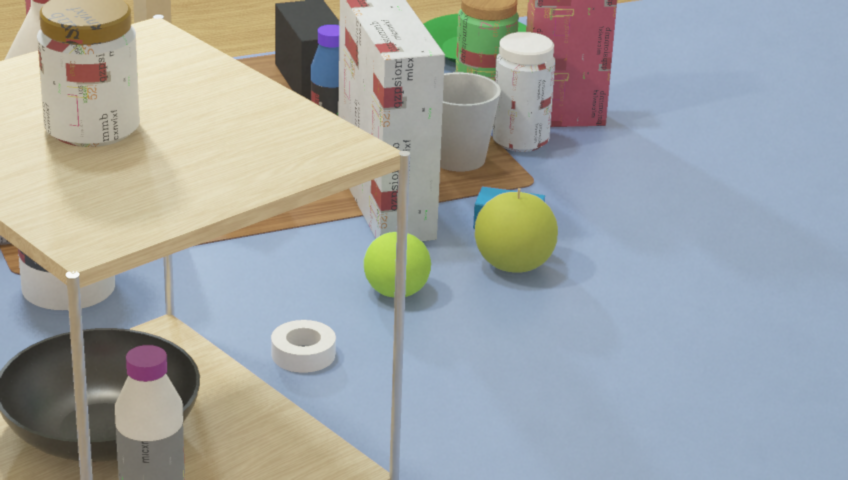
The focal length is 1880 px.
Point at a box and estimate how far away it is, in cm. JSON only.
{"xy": [394, 106], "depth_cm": 180.5}
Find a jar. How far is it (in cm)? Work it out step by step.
Position in the image: (524, 91)
Edges: (520, 151), (527, 32)
Span in pixels = sqrt((527 - 520)^2 + (151 - 32)^2) = 119 px
Actual span ≈ 13.0 cm
Distance = focal length * actual span / span in pixels = 1880 * 13.0 / 119 = 205.4 cm
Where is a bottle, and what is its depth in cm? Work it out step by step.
Position in the image: (149, 420)
Edges: (115, 414), (182, 411)
Span in pixels = sqrt((182 - 115)^2 + (414 - 411)^2) = 67 px
Actual span ≈ 5.0 cm
Distance = focal length * actual span / span in pixels = 1880 * 5.0 / 67 = 140.3 cm
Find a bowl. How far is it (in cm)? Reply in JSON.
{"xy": [51, 394], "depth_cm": 159.7}
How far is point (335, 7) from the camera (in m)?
4.389
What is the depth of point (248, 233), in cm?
189.3
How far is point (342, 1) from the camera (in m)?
1.917
